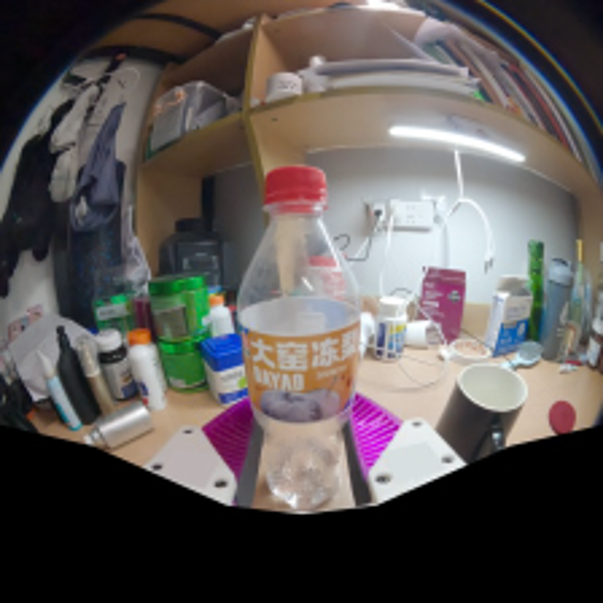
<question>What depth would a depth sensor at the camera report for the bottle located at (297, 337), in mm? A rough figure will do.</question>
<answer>83 mm</answer>
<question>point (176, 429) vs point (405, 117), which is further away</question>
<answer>Point (405, 117)</answer>
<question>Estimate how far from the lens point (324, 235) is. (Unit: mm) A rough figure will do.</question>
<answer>91 mm</answer>
